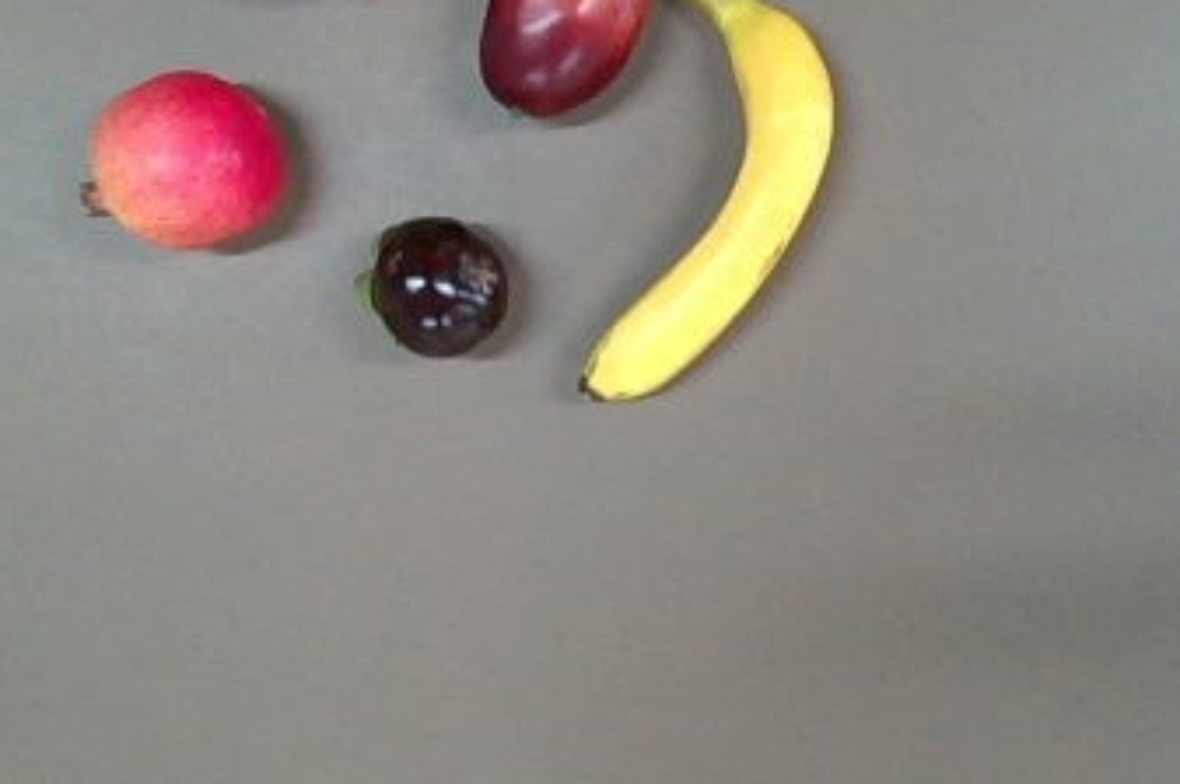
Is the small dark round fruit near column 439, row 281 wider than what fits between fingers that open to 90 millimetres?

no

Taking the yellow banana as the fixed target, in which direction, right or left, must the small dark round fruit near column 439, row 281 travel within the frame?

right

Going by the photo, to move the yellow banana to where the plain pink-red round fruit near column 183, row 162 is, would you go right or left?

left

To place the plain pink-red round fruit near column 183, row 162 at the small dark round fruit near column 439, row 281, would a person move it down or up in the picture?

down

